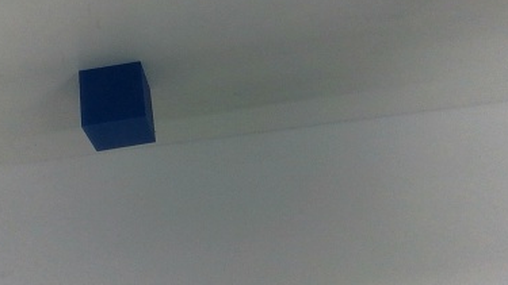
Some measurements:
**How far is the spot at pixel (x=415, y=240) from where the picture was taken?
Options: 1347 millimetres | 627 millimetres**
627 millimetres

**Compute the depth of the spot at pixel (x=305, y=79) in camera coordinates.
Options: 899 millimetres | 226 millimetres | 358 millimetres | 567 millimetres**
567 millimetres

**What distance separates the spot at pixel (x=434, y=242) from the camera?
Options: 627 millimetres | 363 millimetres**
627 millimetres

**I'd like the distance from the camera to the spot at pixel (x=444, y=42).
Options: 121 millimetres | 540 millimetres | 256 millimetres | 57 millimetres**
540 millimetres

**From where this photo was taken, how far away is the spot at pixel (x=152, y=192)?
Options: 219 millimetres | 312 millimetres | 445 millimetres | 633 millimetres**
633 millimetres

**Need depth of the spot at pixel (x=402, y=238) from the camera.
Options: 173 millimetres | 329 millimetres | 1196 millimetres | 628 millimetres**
628 millimetres

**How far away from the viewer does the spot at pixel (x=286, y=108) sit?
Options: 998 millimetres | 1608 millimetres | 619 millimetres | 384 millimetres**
619 millimetres

